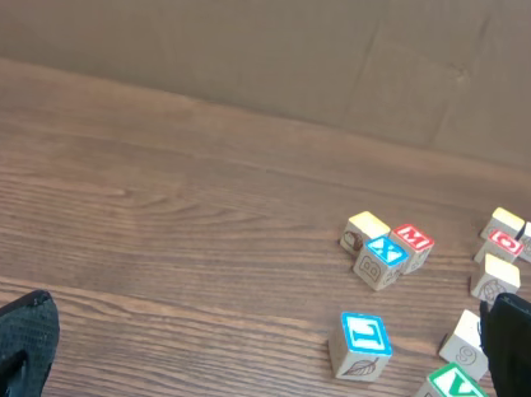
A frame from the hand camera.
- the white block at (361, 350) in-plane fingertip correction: Right: 5.9 centimetres, down: 14.4 centimetres
